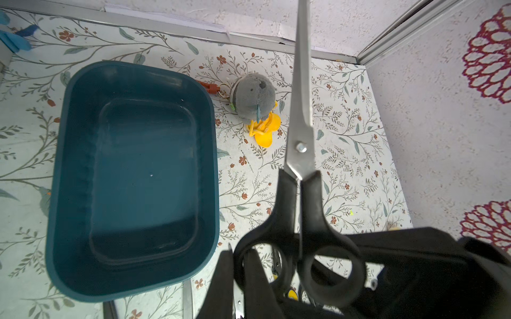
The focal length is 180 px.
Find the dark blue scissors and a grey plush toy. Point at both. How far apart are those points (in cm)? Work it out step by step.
Dark blue scissors: at (316, 239), depth ≈ 8.9 cm
Grey plush toy: at (252, 94), depth ≈ 28.4 cm
Gap across the image ≈ 13.5 cm
Depth gap = 28.4 − 8.9 = 19.5 cm
Total distance = √(gap across the image² + depth gap²) = √(13.5² + 19.5²) = 23.7 cm
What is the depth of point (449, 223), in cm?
45.6
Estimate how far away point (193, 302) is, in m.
0.250
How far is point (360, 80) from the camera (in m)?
0.506
